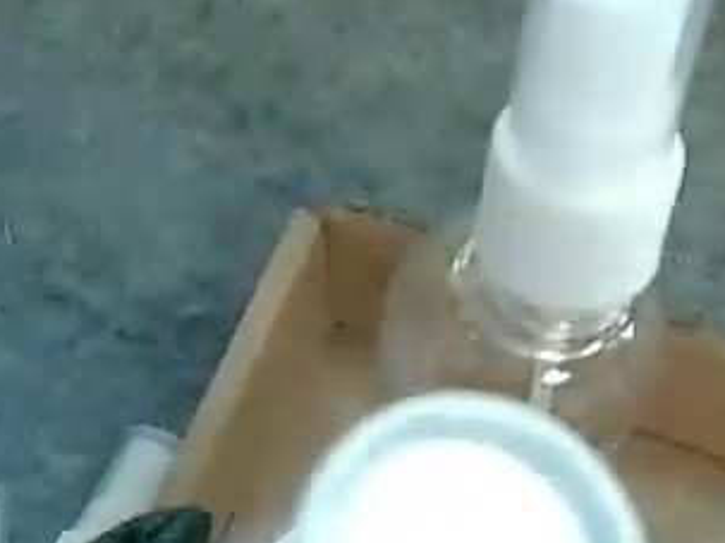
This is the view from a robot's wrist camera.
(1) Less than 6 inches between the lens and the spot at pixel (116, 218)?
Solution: nope
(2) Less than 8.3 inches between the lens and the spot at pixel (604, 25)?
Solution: yep
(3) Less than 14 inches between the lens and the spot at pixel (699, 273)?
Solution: yep
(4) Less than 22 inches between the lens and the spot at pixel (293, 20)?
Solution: yep
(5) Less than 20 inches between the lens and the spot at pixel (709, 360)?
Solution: yep
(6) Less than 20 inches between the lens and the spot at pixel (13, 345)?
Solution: yep
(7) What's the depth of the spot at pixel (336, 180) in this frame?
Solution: 10.4 inches
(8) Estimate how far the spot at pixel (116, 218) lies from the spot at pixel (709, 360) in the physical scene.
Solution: 5.4 inches
